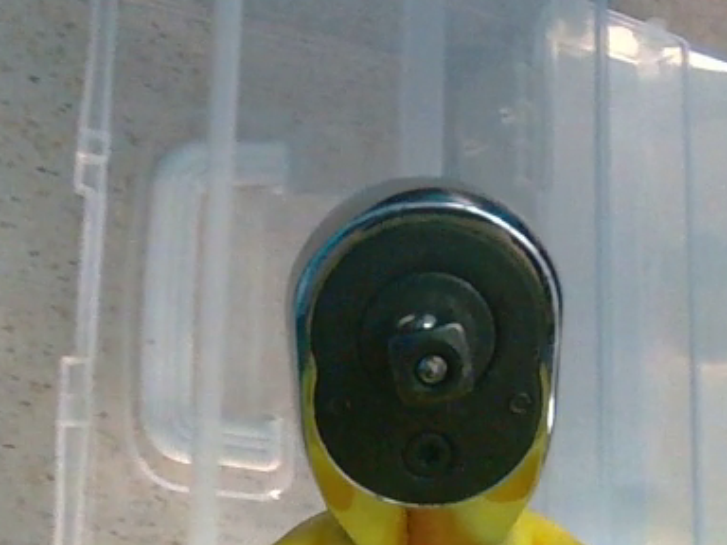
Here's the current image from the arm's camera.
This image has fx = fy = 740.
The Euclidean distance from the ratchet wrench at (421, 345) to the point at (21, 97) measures 249 millimeters.
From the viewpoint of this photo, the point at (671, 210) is 430 millimeters away.
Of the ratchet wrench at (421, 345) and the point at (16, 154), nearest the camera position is the ratchet wrench at (421, 345).
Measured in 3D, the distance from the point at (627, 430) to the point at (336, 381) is 361 millimeters.
